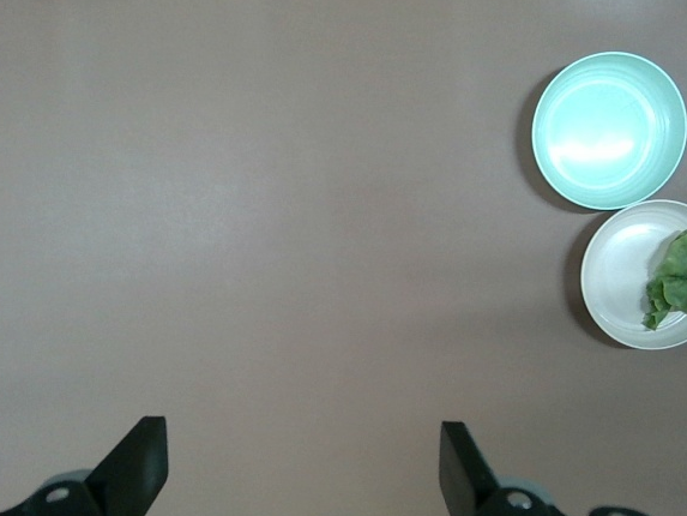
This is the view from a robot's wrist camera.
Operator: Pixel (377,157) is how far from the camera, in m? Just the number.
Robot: 0.624
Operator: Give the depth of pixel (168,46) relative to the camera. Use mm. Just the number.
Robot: 611
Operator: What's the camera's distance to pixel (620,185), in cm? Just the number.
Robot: 62.1
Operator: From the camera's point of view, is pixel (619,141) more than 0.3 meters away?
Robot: Yes
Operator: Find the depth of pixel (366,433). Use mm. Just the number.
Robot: 646
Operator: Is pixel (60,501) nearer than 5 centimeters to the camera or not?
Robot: No
